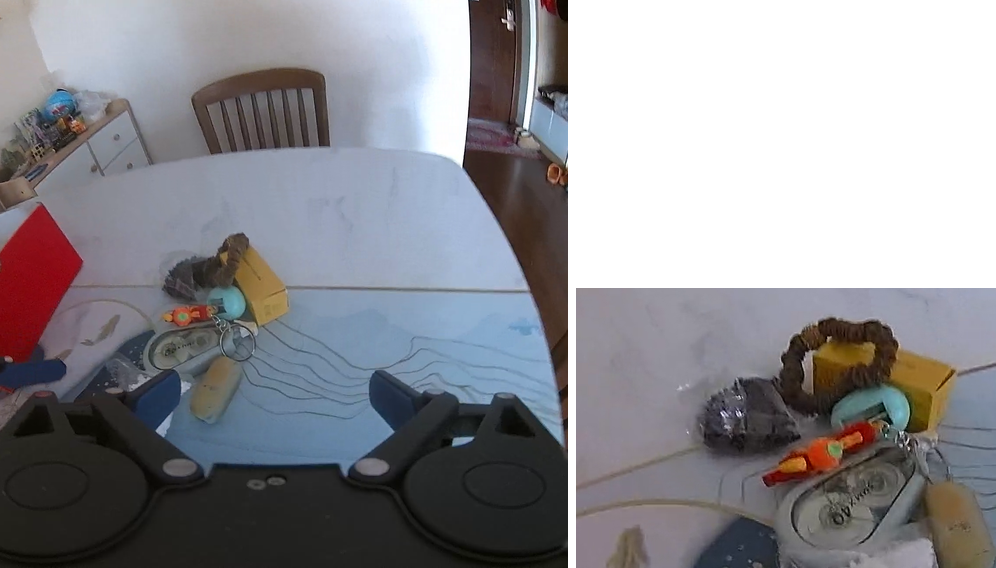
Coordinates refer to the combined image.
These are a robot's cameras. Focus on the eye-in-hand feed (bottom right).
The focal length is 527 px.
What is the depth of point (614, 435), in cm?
28.7
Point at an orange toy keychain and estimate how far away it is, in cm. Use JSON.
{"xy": [822, 457], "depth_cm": 23.3}
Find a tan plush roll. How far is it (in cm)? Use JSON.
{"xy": [962, 534], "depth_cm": 21.7}
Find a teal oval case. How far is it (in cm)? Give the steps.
Location: (871, 408)
Edge pixels: (835, 404), (909, 407)
Span in the image = sqrt((909 - 835)^2 + (407 - 404)^2) = 74 px
Real span: about 3.7 cm
Depth = focal length * real span / span in the image = 527 * 3.7 / 74 = 26.4 cm
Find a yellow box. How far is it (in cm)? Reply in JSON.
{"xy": [920, 387], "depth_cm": 25.7}
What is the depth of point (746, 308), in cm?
37.2
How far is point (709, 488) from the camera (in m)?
0.26
